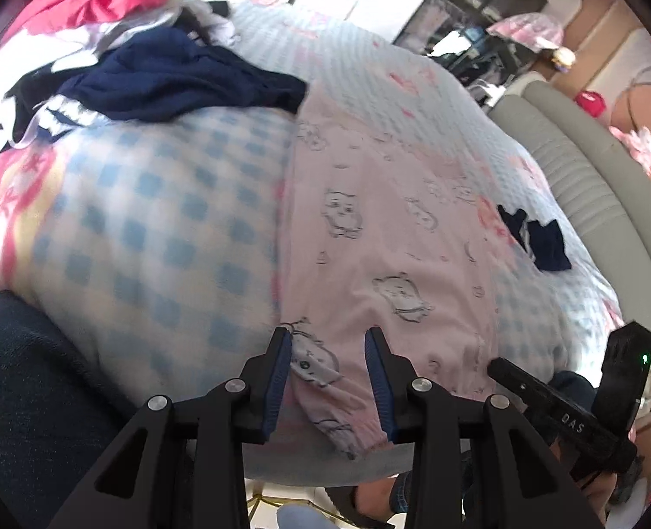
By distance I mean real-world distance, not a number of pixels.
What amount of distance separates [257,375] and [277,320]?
0.052 m

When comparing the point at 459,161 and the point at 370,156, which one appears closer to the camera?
the point at 370,156

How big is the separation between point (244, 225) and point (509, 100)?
5.453ft

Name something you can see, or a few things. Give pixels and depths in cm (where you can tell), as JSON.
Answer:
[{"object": "navy garment", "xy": [181, 84], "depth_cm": 16.0}, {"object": "padded grey headboard", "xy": [591, 188]}, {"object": "blue-checked blanket", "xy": [138, 239], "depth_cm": 11.0}]

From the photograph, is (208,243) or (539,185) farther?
(539,185)

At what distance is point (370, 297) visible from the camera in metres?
0.161

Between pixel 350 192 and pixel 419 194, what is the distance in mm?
97

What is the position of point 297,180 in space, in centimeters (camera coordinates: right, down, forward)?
(-2.0, -6.1, 18.6)

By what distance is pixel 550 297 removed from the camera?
12.00 inches

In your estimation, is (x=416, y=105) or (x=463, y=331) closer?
(x=463, y=331)

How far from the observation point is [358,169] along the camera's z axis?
0.230 metres

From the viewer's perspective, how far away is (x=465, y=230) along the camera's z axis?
10.82 inches

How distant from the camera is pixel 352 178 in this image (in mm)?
218

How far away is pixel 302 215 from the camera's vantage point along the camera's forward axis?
17.1cm

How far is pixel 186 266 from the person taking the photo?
12.0cm

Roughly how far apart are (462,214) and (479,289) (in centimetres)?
11.4

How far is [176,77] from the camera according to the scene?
15.3 cm

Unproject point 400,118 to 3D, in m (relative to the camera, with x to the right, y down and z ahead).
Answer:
(0.141, -0.274, 0.433)
